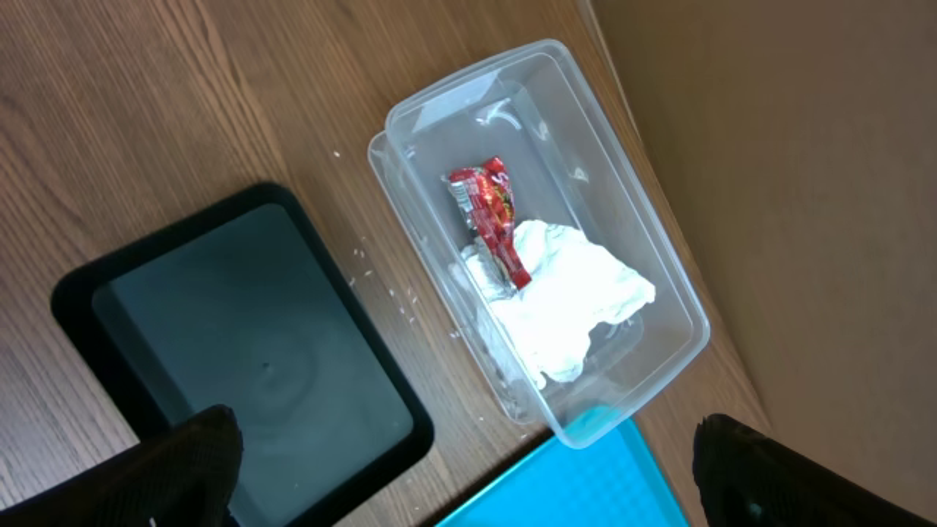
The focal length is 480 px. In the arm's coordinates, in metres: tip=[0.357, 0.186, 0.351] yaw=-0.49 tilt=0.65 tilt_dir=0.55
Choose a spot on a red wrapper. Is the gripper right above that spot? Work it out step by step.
Red wrapper: pixel (479, 183)
Where the gripper would land: (326, 337)
Error right in the image ≈ 0.136 m
Error up in the image ≈ 0.149 m
Image right, in the arm's axes = (cos(yaw), sin(yaw)) = (cos(-0.49), sin(-0.49)) = (0.882, -0.471)
Image up, in the arm's axes = (-sin(yaw), cos(yaw)) = (0.471, 0.882)
Move = error right × image right + error up × image up = 0.136 × (0.882, -0.471) + 0.149 × (0.471, 0.882) = (0.190, 0.067) m
Target = tip + move = (0.357, 0.186) + (0.190, 0.067) = (0.547, 0.253) m
Distance to move = √(0.190² + 0.067²) = 0.201 m
Lined up (within 0.02 m)? 0.201 ≥ 0.02, so no
